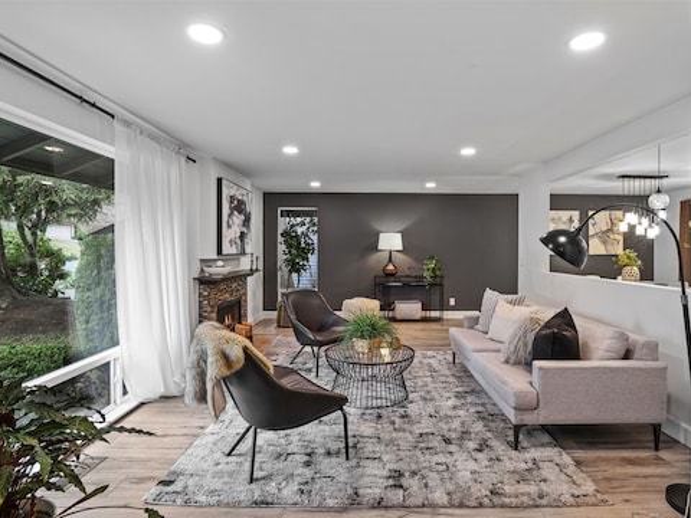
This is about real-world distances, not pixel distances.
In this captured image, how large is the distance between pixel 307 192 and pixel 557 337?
18.5ft

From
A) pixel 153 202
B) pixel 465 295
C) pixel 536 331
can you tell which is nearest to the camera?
pixel 536 331

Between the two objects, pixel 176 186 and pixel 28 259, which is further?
pixel 176 186

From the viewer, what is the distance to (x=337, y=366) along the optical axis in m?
3.54

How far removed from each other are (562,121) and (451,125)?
2.88 feet

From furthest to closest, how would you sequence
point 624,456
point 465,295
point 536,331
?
point 465,295
point 536,331
point 624,456

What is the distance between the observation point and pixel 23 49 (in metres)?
2.33

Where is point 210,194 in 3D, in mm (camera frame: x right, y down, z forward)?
(-1507, -728, 4794)

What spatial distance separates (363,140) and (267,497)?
2.94m

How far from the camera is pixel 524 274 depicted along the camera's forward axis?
17.3ft

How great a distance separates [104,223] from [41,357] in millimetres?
1117

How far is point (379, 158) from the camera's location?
4647mm

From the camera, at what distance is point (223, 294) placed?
505cm

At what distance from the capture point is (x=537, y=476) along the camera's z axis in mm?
2279

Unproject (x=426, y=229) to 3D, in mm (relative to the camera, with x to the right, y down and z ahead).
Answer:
(1540, -553, 7547)

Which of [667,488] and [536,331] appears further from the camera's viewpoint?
[536,331]

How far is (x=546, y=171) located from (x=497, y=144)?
125 cm

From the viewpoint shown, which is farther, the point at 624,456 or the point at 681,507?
the point at 624,456

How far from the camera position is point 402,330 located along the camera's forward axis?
6.55 metres

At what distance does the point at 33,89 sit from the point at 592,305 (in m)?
4.63

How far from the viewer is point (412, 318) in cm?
714

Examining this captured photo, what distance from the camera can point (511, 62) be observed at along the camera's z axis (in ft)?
7.11

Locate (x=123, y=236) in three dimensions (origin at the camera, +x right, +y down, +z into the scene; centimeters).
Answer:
(-171, -17, 333)
